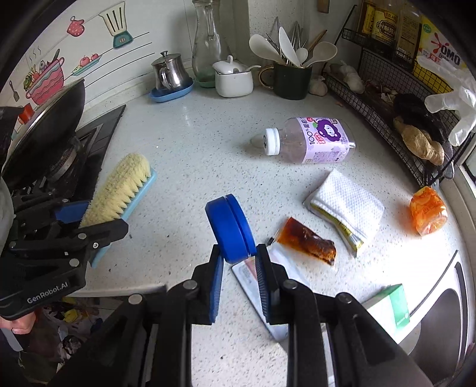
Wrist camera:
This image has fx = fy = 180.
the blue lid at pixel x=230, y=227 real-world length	0.04 m
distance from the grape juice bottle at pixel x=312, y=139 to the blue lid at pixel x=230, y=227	0.18 m
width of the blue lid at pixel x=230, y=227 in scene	0.02 m
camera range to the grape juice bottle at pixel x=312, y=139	0.22 m
